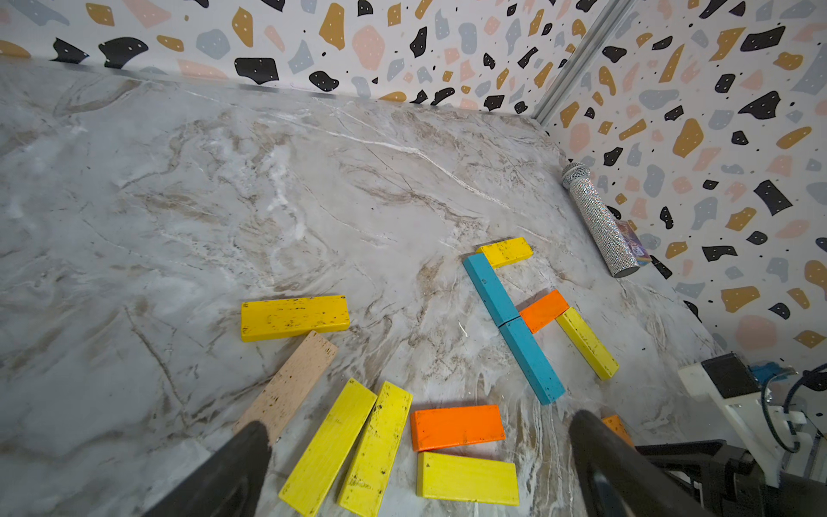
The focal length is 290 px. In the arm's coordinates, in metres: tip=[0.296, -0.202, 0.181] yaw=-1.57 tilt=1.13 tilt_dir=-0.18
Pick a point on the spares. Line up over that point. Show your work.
Spares: pixel (349, 447)
Going straight down, the gripper lands at: (332, 467)
Offset right in the picture ≈ 0.011 m
Offset up in the picture ≈ 0.012 m
Picture right, in the arm's axes = (cos(yaw), sin(yaw)) = (cos(-1.57), sin(-1.57)) = (0.001, -1.000)
Picture up, in the arm's axes = (-sin(yaw), cos(yaw)) = (1.000, 0.001)
Move = offset right * picture right + offset up * picture up = 0.011 * (0.001, -1.000) + 0.012 * (1.000, 0.001) = (0.012, -0.011) m
Goal = tip + move = (0.296, -0.202) + (0.012, -0.011) = (0.308, -0.213) m
Length of the move = sqrt(0.012^2 + (-0.011)^2) = 0.016 m
Lined up before the move (within 0.02 m)? 0.016 < 0.02, so yes
